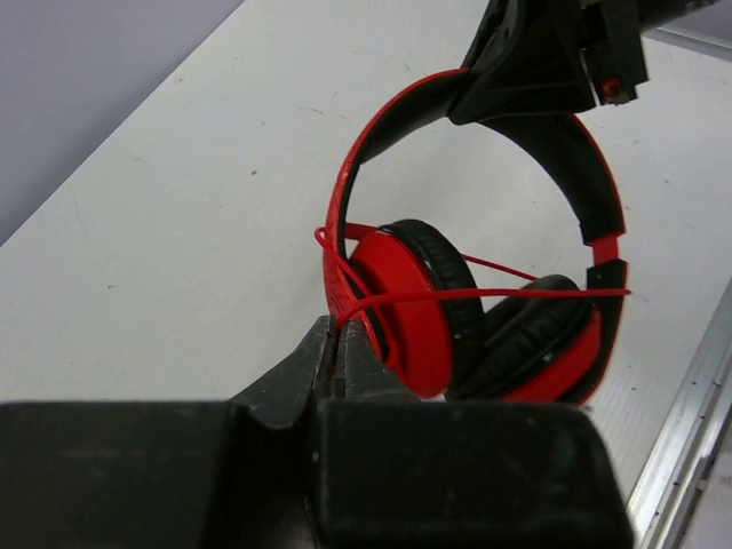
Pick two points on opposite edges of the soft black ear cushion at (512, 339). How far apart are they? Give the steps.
True size ≈ 3.8 cm
Edge pixels: (490, 310), (537, 371)
Size in pixels = √((537 - 490)² + (371 - 310)²) = 77 px
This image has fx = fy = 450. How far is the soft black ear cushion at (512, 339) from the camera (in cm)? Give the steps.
Distance = focal length · true size / size in pixels = 450 · 3.8 / 77 = 22.2 cm
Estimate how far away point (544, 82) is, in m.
0.224
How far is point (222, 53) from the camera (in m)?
0.623
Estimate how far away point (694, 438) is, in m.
0.365
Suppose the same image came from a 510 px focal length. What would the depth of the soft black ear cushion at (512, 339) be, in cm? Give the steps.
Distance = focal length · true size / size in pixels = 510 · 3.8 / 77 = 25.2 cm
